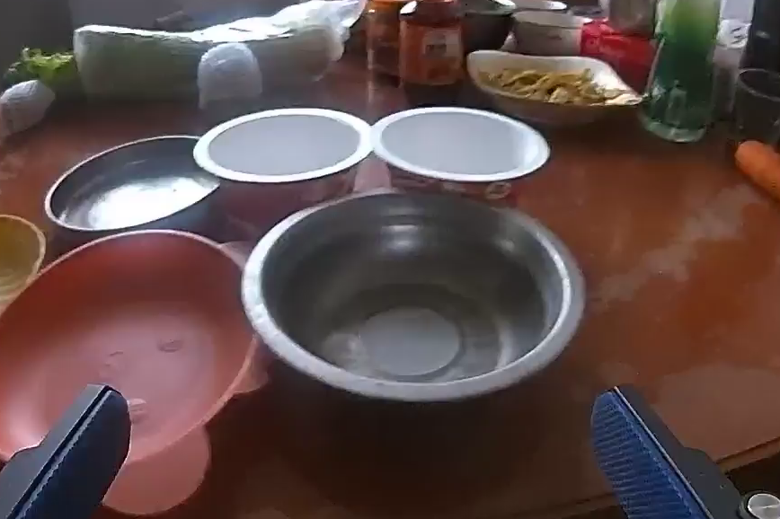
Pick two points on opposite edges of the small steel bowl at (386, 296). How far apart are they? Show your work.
Real size ≈ 14.3 cm
Edge pixels: (242, 288), (584, 307)
Size in pixels = sqrt((584 - 242)^2 + (307 - 288)^2) = 343 px
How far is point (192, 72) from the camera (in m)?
0.531
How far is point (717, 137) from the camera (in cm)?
47.4
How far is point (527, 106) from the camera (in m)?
0.472
